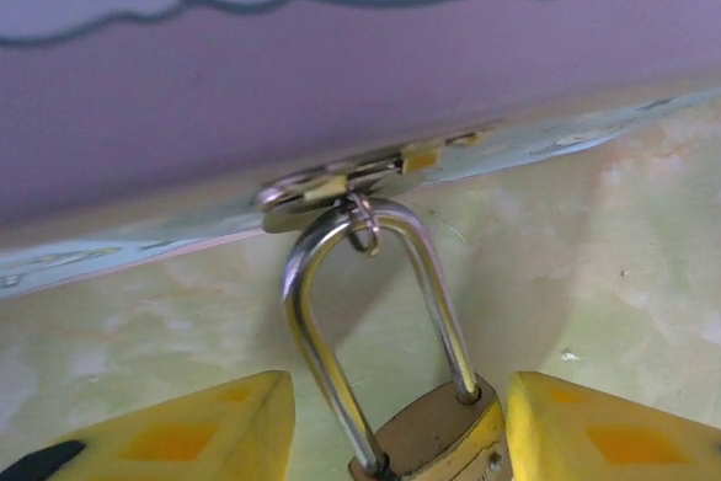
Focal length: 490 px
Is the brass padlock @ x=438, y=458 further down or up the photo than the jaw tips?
Down
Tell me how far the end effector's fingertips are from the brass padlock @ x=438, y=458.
Approximately 0.7 inches
